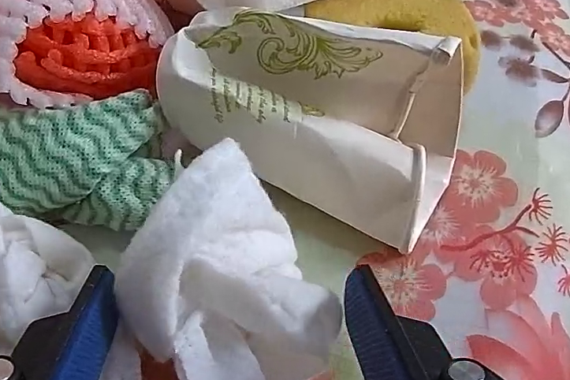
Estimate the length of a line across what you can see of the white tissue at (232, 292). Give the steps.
Physical span: about 5.2 cm
Edges: (118, 270), (340, 313)
Span in pixels = sqrt((340 - 118)^2 + (313 - 270)^2) = 226 px
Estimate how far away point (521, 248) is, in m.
0.139
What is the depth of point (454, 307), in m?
0.131
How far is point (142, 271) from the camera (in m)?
0.101
